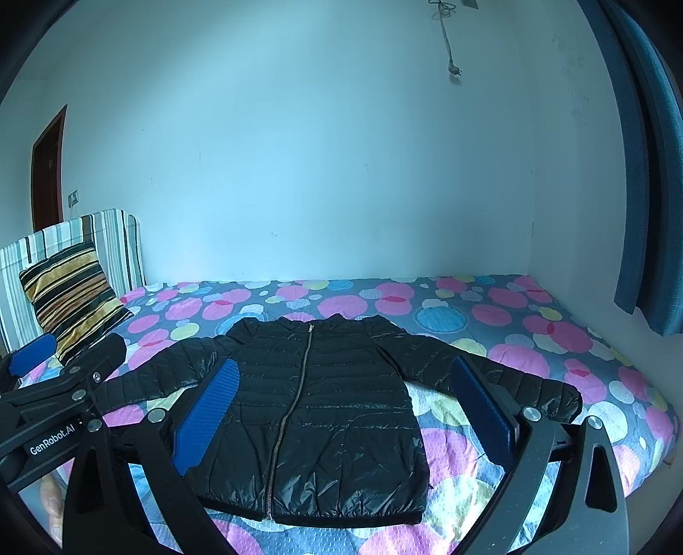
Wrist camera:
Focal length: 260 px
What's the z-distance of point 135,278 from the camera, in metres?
1.019 metres.
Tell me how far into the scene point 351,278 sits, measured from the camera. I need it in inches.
41.5 inches.
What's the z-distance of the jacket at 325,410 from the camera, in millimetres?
396 millimetres.
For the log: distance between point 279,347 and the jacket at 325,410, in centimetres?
24.3 centimetres.
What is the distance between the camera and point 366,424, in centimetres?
36.7 centimetres.
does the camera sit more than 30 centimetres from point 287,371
Yes.
